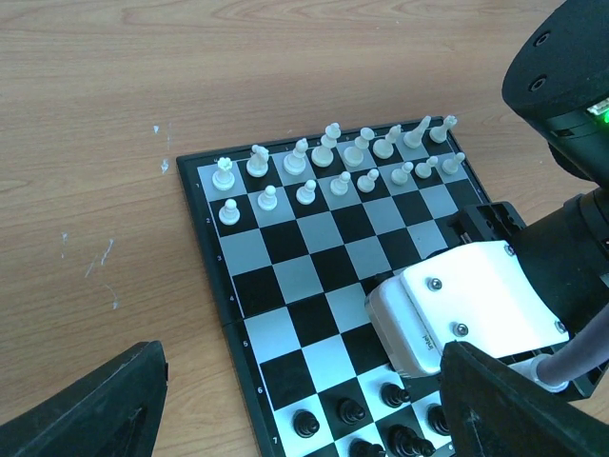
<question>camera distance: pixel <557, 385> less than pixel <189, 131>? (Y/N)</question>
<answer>Y</answer>
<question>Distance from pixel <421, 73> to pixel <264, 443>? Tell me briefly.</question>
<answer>It's about 42.0 centimeters.</answer>
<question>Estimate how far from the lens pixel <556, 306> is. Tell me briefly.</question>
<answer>Its depth is about 16.8 centimeters.</answer>
